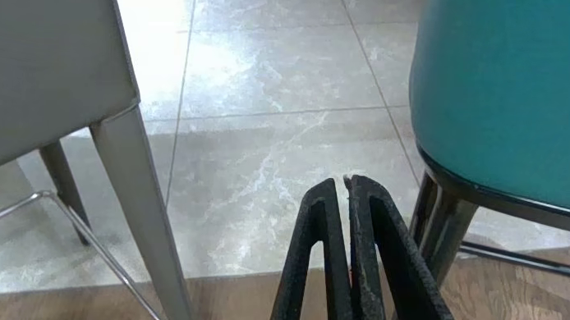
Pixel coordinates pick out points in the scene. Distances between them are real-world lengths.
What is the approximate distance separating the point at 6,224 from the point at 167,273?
0.65 meters

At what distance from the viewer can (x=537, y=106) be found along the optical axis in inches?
13.84

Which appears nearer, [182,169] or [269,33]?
[182,169]

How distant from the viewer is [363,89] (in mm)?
1627

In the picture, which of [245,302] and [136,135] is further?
[245,302]

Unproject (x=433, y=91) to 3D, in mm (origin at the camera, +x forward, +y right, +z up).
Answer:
(405, 113, 52)

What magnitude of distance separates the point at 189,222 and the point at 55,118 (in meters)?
0.68

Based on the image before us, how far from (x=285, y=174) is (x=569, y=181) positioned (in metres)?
0.95

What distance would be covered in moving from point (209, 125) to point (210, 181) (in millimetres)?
241

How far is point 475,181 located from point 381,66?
53.50 inches

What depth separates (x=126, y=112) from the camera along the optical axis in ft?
1.92

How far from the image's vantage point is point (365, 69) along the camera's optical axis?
1.73m

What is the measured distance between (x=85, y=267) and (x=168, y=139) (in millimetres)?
462

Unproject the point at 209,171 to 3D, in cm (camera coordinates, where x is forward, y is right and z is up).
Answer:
(132.6, -18.6, -3.2)

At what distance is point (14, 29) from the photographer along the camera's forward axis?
46.5cm

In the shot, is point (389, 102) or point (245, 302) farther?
point (389, 102)

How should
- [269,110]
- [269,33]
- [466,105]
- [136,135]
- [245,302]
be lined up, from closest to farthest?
[466,105], [136,135], [245,302], [269,110], [269,33]

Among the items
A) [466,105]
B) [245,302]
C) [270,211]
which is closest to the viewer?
[466,105]

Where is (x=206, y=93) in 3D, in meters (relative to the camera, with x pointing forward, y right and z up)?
(1.624, -0.232, 0.194)

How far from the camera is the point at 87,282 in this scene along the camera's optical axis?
105.4cm

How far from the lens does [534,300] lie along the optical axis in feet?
3.19

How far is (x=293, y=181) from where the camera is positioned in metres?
1.29

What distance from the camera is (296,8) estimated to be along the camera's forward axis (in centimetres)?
211.5
